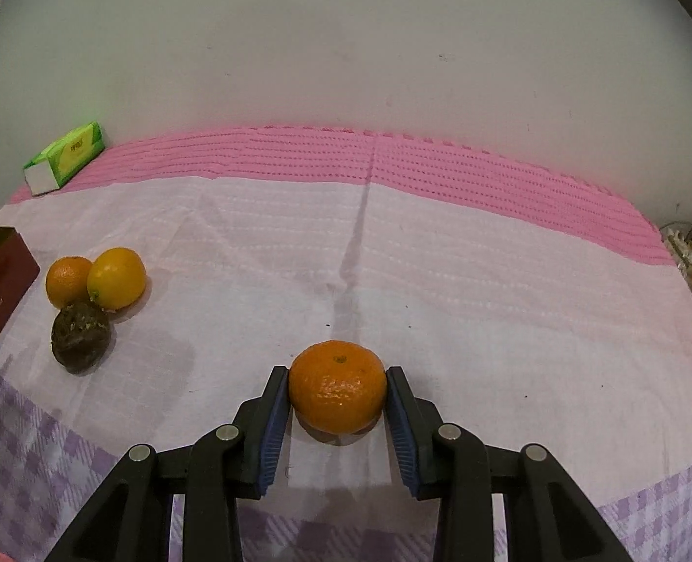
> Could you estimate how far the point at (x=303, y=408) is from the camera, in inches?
Approximately 3.8 inches.
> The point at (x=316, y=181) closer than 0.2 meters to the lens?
No.
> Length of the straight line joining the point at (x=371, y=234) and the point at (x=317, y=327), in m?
Approximately 0.084 meters.
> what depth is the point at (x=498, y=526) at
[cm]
Approximately 8.1 centimeters.
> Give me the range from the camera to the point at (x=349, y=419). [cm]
Approximately 9.3 centimeters.
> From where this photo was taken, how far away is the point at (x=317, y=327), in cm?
Approximately 14.9 centimeters.
